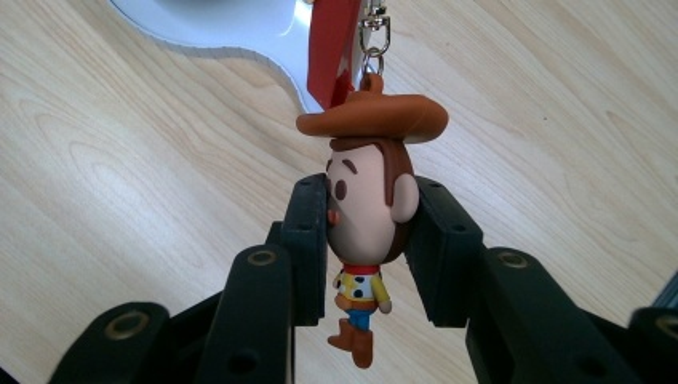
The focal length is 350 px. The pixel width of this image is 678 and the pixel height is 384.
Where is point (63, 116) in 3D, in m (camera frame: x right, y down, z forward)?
(-0.191, -0.053, 0.240)

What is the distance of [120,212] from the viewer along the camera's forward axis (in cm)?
23.9

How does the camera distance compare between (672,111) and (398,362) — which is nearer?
(398,362)

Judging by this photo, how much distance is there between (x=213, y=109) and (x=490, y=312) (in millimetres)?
230

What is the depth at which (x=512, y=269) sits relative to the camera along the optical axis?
6.8cm

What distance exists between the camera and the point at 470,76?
0.264 meters

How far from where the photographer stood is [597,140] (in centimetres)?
27.0

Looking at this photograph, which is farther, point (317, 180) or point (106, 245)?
point (106, 245)

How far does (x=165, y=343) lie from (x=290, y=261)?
26 mm

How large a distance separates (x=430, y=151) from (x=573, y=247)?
133 millimetres

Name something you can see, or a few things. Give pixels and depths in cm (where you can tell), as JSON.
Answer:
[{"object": "red strap", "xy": [333, 40]}, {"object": "small cowboy figure keychain", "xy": [368, 208], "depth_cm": 9.0}]

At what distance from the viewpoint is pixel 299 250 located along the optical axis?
3.04 inches

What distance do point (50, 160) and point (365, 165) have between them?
0.253 meters

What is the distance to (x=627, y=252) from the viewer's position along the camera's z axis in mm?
268

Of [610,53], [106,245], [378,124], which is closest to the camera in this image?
[378,124]

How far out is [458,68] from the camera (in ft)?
0.865

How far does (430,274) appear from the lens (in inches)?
3.20

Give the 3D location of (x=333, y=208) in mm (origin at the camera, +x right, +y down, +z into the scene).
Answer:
(-1, 5, 95)
